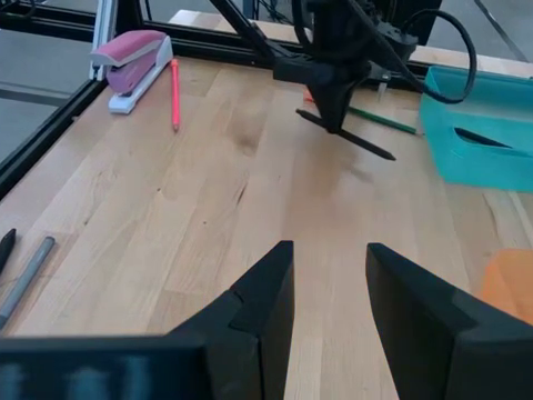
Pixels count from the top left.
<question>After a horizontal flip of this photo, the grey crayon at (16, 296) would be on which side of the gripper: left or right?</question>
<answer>right</answer>
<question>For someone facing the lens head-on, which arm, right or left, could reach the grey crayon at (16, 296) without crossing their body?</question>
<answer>right</answer>
